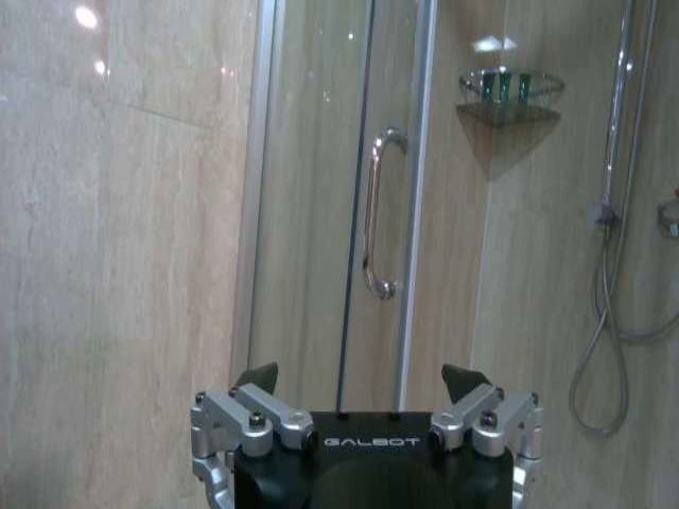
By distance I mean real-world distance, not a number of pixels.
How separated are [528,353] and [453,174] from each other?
47.2 centimetres

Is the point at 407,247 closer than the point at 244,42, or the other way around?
the point at 407,247

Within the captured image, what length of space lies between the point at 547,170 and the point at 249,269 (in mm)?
889

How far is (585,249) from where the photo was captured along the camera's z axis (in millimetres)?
928

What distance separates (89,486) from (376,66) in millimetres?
737

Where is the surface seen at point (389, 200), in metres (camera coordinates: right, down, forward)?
(0.052, -0.051, 0.398)

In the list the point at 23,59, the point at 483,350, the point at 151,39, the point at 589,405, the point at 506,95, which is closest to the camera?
the point at 23,59

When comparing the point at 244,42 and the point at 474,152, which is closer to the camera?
the point at 244,42

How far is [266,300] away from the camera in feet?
2.340

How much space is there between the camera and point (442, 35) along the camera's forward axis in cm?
99.9

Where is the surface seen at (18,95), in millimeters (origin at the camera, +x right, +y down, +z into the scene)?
(-509, -191, 533)

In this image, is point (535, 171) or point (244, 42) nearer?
point (244, 42)

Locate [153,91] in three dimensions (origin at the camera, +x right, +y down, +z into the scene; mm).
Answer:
(-353, -232, 628)

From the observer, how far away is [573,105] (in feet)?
3.186

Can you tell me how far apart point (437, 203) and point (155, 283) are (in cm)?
78.7

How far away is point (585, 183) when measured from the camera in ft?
3.074

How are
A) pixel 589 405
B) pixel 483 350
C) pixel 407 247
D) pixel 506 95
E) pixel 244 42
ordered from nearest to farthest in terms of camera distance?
pixel 407 247 → pixel 244 42 → pixel 589 405 → pixel 506 95 → pixel 483 350

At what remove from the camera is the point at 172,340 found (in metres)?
0.678

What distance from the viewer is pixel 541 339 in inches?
39.90

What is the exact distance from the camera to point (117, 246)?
614 millimetres

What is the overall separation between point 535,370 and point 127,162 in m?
1.112

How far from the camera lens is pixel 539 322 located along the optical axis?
40.24 inches

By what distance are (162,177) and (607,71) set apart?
1095 mm
